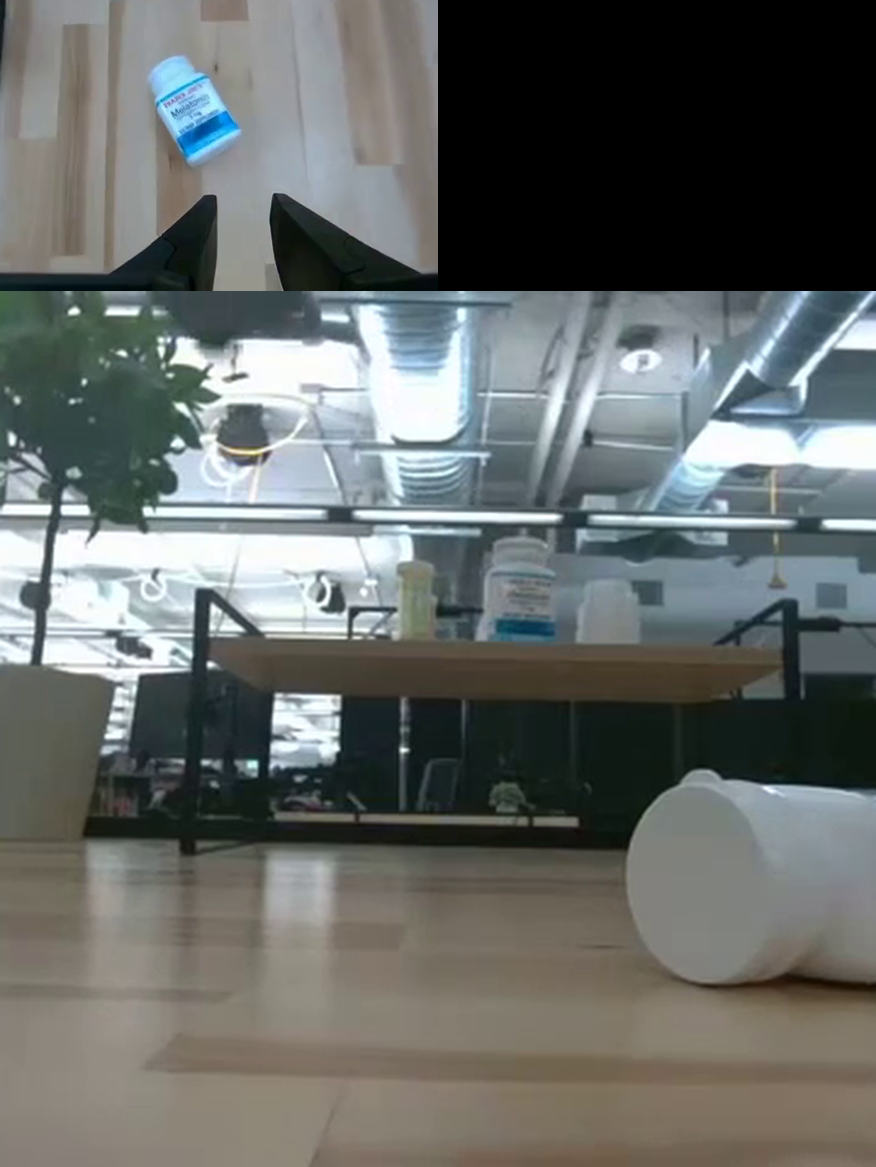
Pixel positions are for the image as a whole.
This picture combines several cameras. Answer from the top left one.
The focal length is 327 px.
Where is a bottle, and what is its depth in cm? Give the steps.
Location: (195, 124)
Edges: (164, 122), (216, 91)
Apparent span = √((216 - 164)² + (122 - 91)²) = 61 px
Actual span ≈ 4.9 cm
Depth = focal length × actual span / apparent span = 327 × 4.9 / 61 = 26.3 cm
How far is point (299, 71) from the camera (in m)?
0.307
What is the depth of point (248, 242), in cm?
27.3
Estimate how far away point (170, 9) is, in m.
0.316
